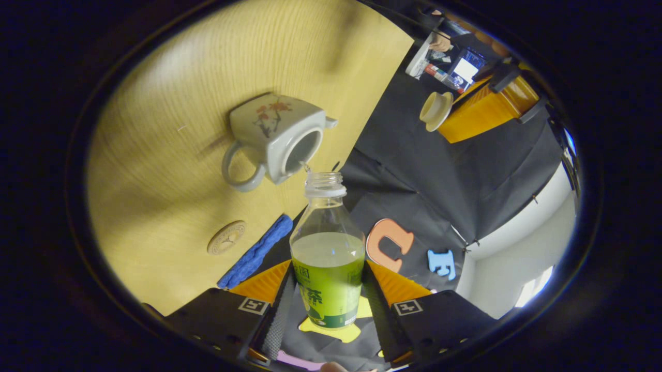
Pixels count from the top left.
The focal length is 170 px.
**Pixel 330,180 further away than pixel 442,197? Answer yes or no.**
no

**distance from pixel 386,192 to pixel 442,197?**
Just about 19.2 inches.

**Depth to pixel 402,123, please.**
Somewhere near 32.5 inches.

